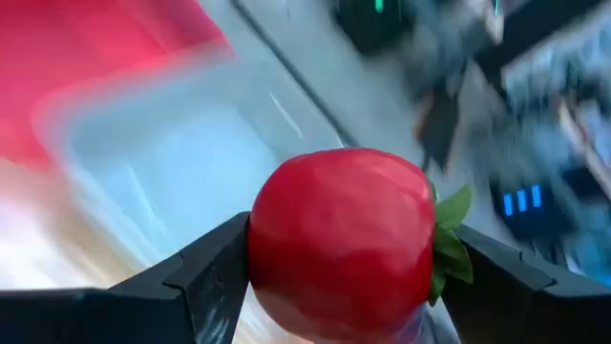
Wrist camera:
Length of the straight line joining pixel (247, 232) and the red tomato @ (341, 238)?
roughly 0.1 ft
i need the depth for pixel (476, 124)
11.5 ft from the camera.
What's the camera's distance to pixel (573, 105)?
9.8 ft or so.
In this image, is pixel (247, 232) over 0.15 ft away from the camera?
yep
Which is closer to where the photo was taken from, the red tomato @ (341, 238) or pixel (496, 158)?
The nearer one is the red tomato @ (341, 238).
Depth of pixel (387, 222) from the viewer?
0.3 ft from the camera.
